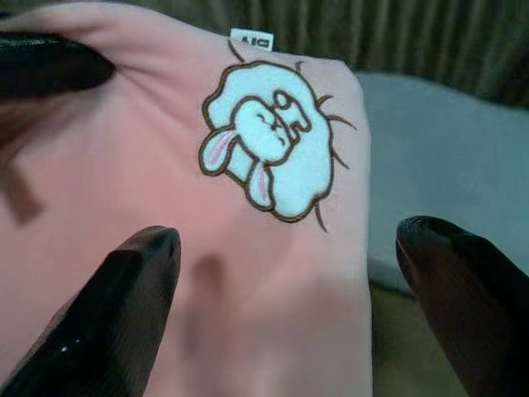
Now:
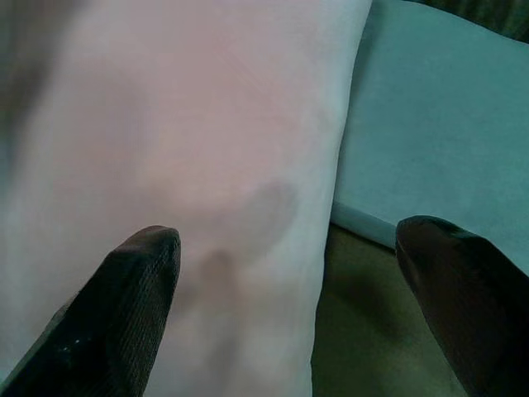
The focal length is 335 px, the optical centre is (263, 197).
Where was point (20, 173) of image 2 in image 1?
hidden
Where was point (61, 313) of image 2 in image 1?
on the gripper
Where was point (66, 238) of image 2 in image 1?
hidden
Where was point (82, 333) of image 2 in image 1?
on the gripper
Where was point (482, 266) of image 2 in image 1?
on the gripper
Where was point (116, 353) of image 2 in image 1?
on the gripper
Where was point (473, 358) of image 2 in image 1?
on the gripper
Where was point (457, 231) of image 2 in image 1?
on the gripper
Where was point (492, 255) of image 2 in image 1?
on the gripper
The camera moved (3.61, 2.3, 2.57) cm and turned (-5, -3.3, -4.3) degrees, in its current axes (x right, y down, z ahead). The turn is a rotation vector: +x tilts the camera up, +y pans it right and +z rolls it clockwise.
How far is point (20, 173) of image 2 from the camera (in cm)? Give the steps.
Match in image 1: hidden, so can't triangulate
Depth: about 14.2 cm
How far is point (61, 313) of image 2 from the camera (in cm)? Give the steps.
Match in image 1: it moves with the camera, so can't triangulate
Depth: about 6.5 cm
